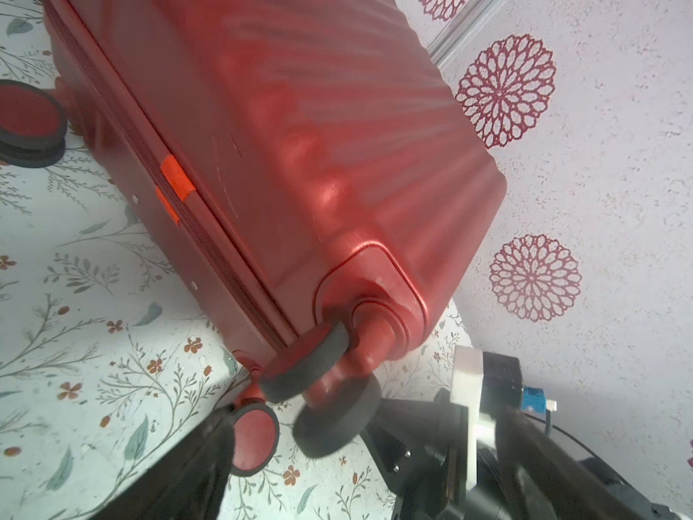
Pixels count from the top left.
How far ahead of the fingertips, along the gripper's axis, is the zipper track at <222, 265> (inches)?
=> Around 4.6 inches.
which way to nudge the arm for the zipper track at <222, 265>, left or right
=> Left.
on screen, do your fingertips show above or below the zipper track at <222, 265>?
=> Below.
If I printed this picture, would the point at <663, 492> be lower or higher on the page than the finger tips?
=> Lower.
